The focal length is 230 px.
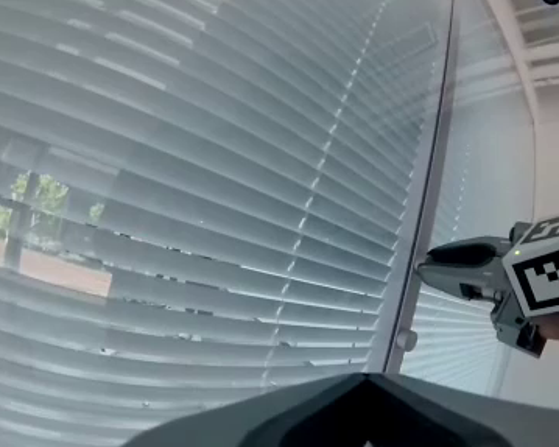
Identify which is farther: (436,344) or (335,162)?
(436,344)

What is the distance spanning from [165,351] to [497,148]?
3.001 feet

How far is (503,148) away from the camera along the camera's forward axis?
56.1 centimetres

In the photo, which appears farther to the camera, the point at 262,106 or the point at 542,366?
the point at 542,366

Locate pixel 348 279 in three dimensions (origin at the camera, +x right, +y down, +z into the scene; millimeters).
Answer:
(78, 66, 263)

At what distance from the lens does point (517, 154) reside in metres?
0.651

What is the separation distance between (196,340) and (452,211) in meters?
0.473

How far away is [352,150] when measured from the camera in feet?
0.887

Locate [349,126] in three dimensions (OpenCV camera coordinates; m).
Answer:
(0.078, -0.119, 0.269)

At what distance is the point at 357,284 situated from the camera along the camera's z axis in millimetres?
268

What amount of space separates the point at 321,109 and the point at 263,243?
6.28 inches

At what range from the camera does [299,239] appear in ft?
0.790

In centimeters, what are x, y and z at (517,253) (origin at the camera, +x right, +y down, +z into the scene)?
(18.2, 1.8, 12.0)

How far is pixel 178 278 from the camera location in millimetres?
195

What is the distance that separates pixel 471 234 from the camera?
429 millimetres

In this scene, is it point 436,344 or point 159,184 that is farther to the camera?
point 436,344

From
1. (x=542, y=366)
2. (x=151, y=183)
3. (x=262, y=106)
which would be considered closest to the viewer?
(x=151, y=183)

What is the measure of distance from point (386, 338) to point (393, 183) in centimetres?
21.8

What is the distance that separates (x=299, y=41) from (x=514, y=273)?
322 mm

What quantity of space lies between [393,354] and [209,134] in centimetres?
33.2

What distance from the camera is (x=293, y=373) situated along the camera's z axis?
228 millimetres

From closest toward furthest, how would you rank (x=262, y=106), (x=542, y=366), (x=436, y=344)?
(x=262, y=106)
(x=436, y=344)
(x=542, y=366)

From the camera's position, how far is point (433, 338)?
0.359 m
